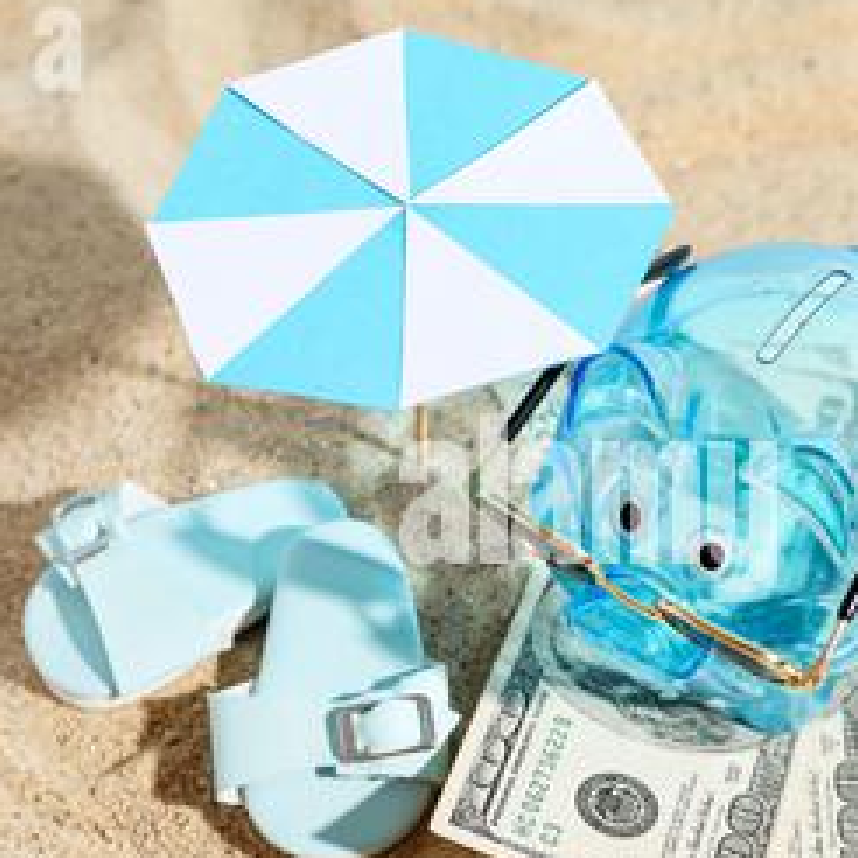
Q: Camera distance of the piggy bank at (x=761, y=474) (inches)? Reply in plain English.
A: The depth is 17.4 in.
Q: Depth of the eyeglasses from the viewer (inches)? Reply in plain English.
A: Approximately 16.8 in.
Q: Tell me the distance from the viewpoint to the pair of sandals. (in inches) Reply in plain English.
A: I'd estimate 18.7 in.
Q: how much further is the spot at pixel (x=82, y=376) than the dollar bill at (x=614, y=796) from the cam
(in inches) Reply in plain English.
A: 2.9 in, approximately.
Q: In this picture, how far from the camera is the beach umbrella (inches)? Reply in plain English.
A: Roughly 16.3 in from the viewpoint.
